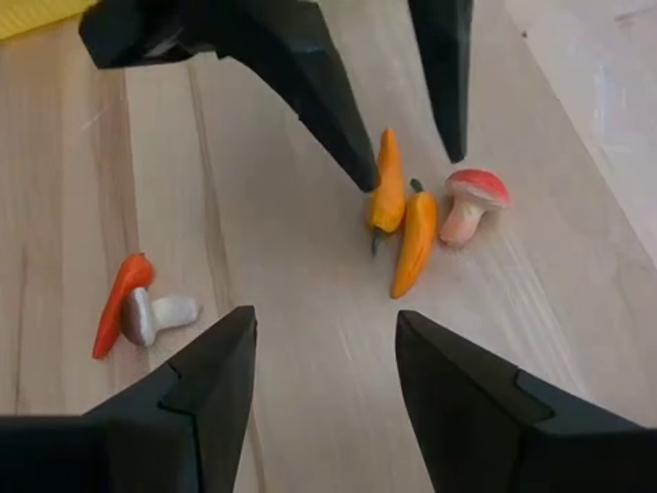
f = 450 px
Counting only the direction the gripper points, the small mushroom at [127, 312] is ahead of the jaw tips by 0.098 metres.
The sideways correction needed to align the end effector with the small mushroom at [127, 312] is 0.090 metres to the left.
